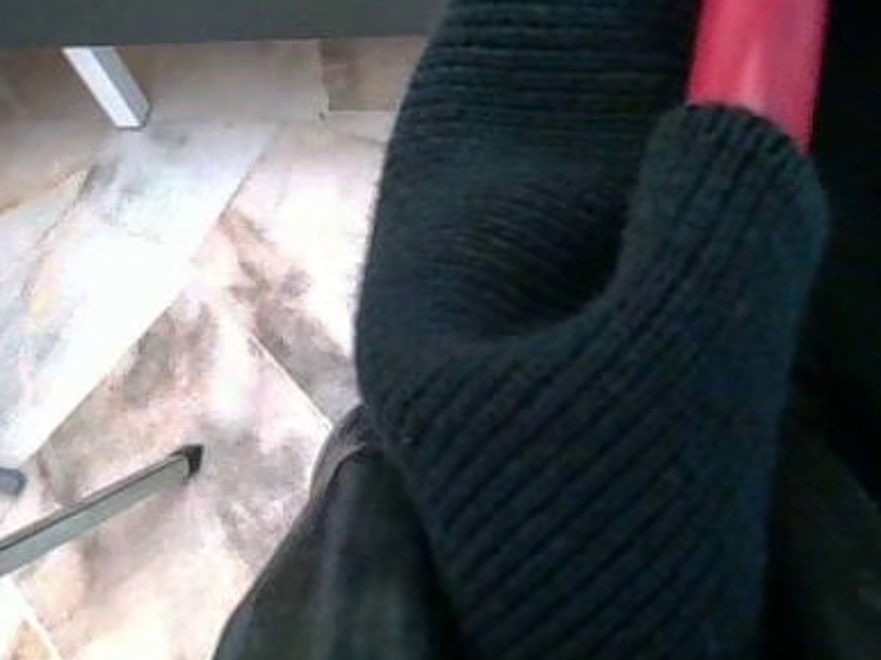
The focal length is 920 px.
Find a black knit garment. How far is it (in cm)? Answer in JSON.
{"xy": [589, 457], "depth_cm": 5.6}
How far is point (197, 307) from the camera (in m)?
1.045
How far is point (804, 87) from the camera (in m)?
0.064
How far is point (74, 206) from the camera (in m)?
1.158
